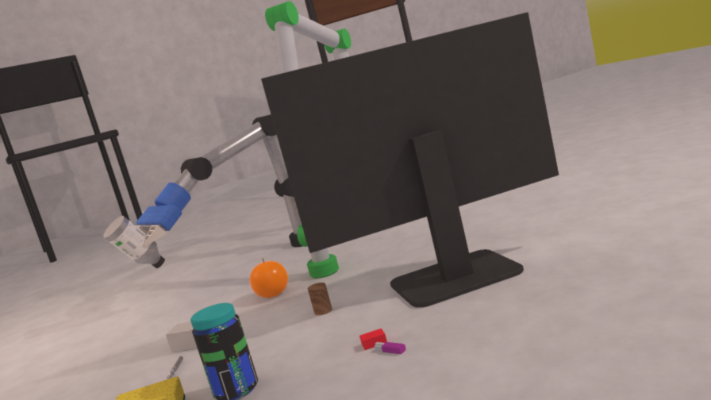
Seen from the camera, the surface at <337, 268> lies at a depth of 135.3 centimetres.
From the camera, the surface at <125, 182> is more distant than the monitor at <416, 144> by 155.4 centimetres.
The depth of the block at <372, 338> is 92.4 centimetres.
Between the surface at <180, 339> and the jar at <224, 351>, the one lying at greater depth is the surface at <180, 339>.
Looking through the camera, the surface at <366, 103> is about 103.8 centimetres away.
